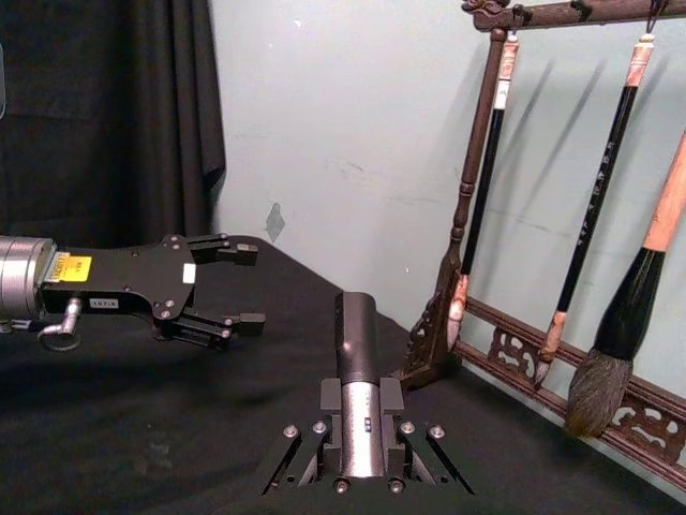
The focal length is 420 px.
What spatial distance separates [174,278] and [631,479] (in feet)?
1.292

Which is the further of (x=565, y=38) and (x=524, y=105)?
(x=524, y=105)

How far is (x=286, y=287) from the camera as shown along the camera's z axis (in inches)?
24.65

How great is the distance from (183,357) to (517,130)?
0.396 metres

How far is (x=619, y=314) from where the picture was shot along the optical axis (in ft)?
0.865

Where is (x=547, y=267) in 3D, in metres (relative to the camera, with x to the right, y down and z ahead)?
(0.188, 0.009, 0.382)

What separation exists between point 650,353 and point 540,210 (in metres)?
0.142

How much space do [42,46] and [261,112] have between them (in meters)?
0.399

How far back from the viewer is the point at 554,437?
37.5cm

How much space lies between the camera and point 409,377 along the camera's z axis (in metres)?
0.406

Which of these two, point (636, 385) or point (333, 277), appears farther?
point (333, 277)

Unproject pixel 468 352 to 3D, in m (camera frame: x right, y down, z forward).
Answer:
(0.118, 0.087, 0.387)

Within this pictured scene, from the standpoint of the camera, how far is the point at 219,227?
3.327 feet

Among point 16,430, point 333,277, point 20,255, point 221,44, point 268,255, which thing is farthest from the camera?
point 221,44

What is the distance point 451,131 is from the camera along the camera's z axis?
44.8 centimetres

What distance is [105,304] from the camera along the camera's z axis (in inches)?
11.51

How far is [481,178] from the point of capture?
0.335 meters

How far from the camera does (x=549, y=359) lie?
1.040ft

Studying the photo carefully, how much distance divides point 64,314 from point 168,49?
742mm

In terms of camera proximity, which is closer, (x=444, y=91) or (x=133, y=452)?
(x=133, y=452)

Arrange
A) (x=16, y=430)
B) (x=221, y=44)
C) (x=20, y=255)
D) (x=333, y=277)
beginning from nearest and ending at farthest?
(x=20, y=255) → (x=16, y=430) → (x=333, y=277) → (x=221, y=44)

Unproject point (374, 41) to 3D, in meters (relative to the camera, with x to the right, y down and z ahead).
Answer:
(0.042, -0.268, 0.519)

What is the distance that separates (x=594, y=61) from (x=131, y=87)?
84.2cm
